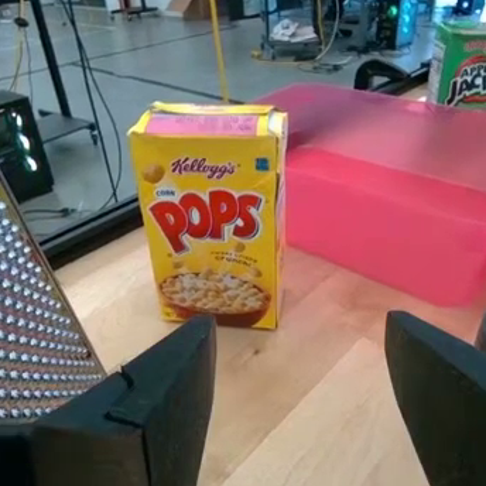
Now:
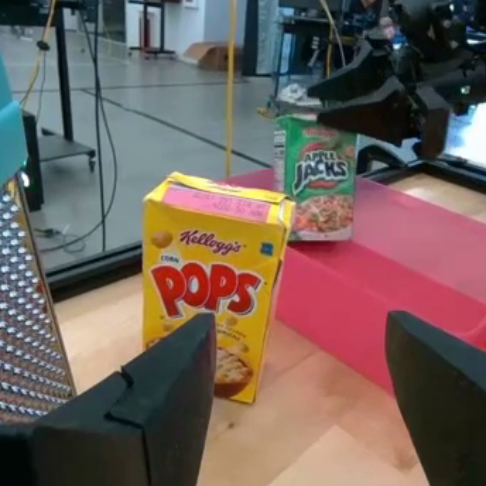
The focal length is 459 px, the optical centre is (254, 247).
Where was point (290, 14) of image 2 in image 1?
out of view
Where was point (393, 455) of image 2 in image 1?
hidden
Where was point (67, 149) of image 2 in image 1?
[66, 125]
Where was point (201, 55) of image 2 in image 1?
[185, 7]
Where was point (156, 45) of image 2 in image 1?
[137, 5]
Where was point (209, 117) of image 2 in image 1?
[203, 70]
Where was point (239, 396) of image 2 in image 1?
[261, 323]
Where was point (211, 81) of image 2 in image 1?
[199, 32]
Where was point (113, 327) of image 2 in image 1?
[128, 277]
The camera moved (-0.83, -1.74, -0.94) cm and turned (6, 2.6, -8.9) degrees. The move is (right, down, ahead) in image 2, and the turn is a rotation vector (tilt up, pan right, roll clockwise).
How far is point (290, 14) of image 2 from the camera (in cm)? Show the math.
Same point in image 1: out of view, so can't triangulate
Estimated depth ~ 472.2 cm
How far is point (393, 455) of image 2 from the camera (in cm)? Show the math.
Same point in image 1: hidden, so can't triangulate
Estimated depth ~ 26.2 cm
